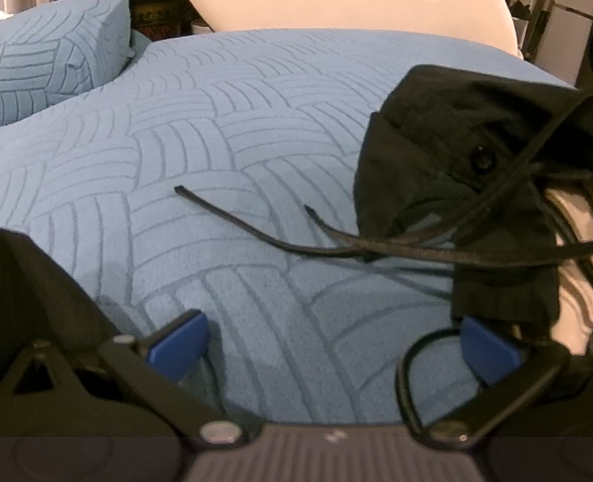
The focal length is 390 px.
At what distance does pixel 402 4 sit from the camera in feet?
2.495

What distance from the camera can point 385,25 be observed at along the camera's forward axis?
2.612 feet

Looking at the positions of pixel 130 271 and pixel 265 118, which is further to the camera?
pixel 265 118

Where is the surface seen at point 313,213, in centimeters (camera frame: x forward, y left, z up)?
(21.6, -0.9, 1.5)

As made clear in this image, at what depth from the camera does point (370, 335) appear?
0.157 meters

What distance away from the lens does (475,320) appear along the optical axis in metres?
0.123

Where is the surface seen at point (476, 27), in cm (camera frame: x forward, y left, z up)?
(79.2, -42.9, 53.2)

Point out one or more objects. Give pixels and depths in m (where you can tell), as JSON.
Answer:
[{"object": "bed", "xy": [237, 131], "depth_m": 0.298}, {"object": "black trousers", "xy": [451, 161]}]

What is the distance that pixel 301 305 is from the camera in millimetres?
169

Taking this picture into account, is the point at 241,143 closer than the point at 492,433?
No

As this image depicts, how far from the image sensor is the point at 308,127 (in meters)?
0.305

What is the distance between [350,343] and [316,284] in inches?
1.36

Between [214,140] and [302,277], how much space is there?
0.154 metres

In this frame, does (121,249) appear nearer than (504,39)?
Yes

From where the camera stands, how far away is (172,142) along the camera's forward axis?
28.7cm

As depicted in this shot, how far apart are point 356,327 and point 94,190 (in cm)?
19.2

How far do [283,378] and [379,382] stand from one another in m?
0.036

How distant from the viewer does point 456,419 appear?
0.064 metres
